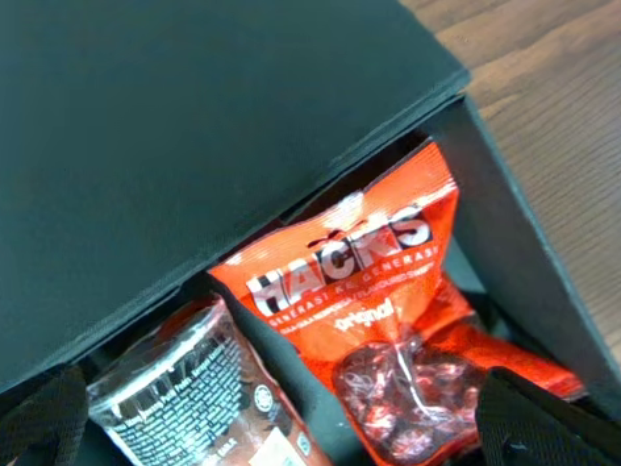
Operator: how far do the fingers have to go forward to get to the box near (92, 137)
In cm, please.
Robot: 8.2
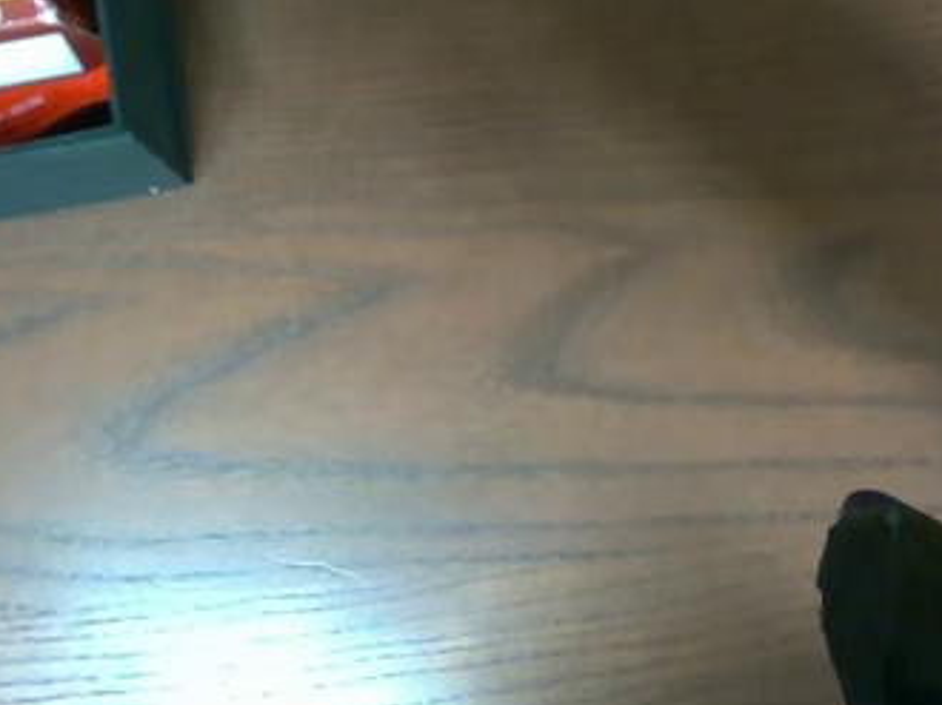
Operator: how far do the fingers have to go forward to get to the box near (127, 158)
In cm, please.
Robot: 17.5
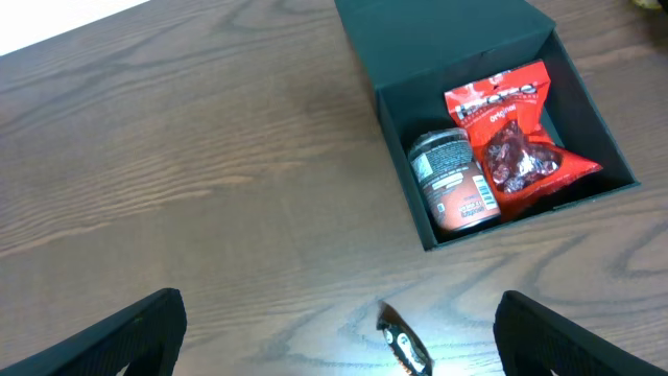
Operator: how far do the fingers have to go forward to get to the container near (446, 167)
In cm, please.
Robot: 25.6
